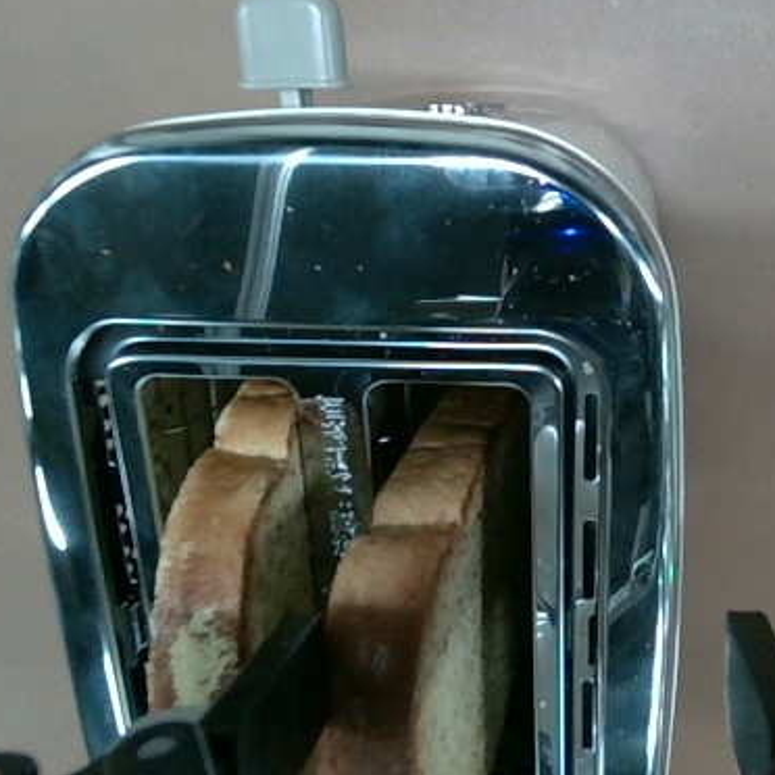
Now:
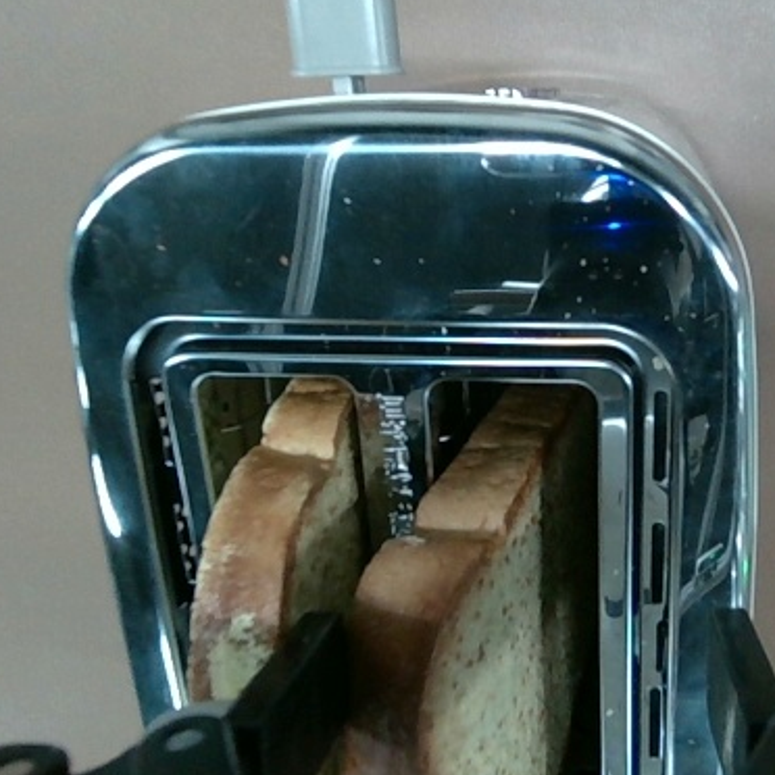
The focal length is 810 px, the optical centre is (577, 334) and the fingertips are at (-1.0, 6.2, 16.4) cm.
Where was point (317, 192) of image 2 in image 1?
[271, 201]
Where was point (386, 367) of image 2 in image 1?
[326, 370]
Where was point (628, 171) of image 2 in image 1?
[560, 187]
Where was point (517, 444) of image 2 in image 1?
[462, 442]
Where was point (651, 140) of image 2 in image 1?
[584, 159]
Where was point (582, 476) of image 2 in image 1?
[517, 475]
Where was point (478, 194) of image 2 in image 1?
[414, 205]
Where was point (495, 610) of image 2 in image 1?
[454, 601]
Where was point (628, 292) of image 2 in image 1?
[558, 300]
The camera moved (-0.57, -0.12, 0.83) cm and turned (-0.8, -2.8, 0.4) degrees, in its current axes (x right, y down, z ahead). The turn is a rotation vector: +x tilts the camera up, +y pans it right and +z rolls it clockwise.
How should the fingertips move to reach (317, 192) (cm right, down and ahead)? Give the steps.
In image 1: (271, 201)
Lens distortion: small
With the camera's turn undone = (271, 201) rotated by (0.8, 2.8, -0.4) degrees = (314, 194)
Disparity in x = 314 - 317 = -3 px, too small to triangulate
Depth ≈ 15.6 cm
Right of the camera = (x - centre x) * depth / focal length = (317 - 577) * 15.6 / 810 = -5.0 cm
Down from the camera = (y - centre y) * depth / focal length = (192 - 334) * 15.6 / 810 = -2.7 cm
From the fingertips = (right, down, depth) - fingertips = (-5.0, -2.7, 15.6) - (-1.0, 6.2, 16.4) = (-4.0, -8.9, -0.8) cm
If I closed now, would that point be between the fingertips? no
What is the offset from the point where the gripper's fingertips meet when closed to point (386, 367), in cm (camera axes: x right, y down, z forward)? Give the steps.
In image 1: (326, 370)
Lens distortion: small, but the point shifts too little to triangulate reliably
Depth ≈ 16.6 cm
Right of the camera = (x - centre x) * depth / focal length = (386 - 577) * 16.6 / 810 = -3.9 cm
Down from the camera = (y - centre y) * depth / focal length = (367 - 334) * 16.6 / 810 = 0.7 cm
From the fingertips = (right, down, depth) - fingertips = (-3.9, 0.7, 16.6) - (-1.0, 6.2, 16.4) = (-2.9, -5.5, 0.2) cm
If I closed now, would that point be between the fingertips? no
